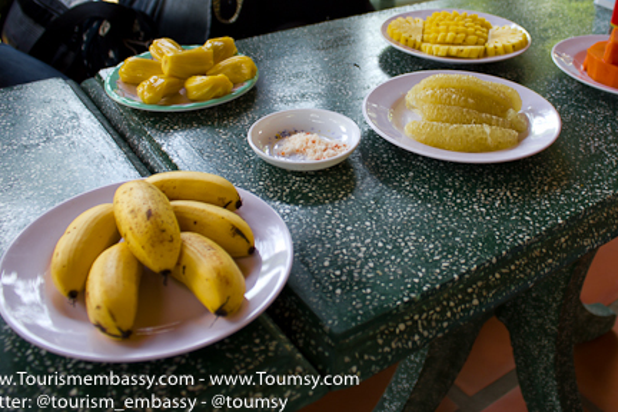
[request] Give me the width of the banana bunch at (156, 243), please.
[reply] 149 millimeters.
[request] What would the plate with green rim at (169, 102) measure tip to tip?
[reply] 176 millimeters.
[request] Who's closer to the camera, the black bag or the banana bunch at (156, 243)?
[reply] The banana bunch.
[request] From the camera, how far is the plate of bananas at (145, 268)?
[reply] 497 millimeters.
